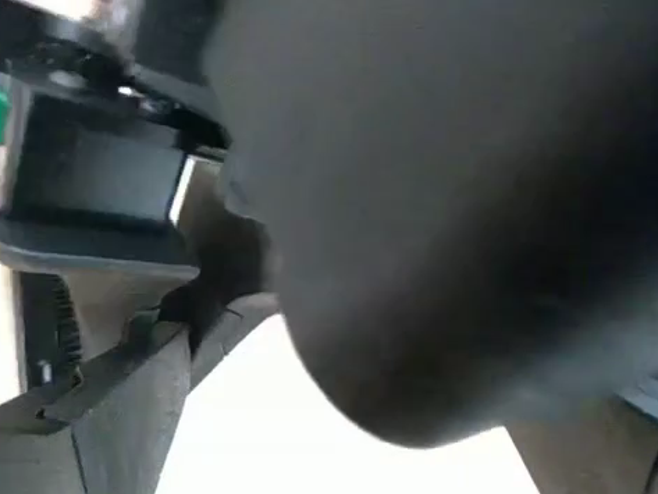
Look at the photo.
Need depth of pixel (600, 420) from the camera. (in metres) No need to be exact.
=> 0.07 metres
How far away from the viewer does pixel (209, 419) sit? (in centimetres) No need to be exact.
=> 14 centimetres
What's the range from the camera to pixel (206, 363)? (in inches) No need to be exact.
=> 4 inches
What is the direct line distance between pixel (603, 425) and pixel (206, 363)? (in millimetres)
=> 79 millimetres
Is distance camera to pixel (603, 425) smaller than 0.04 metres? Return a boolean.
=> false
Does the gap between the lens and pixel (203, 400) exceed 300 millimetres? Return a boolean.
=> false
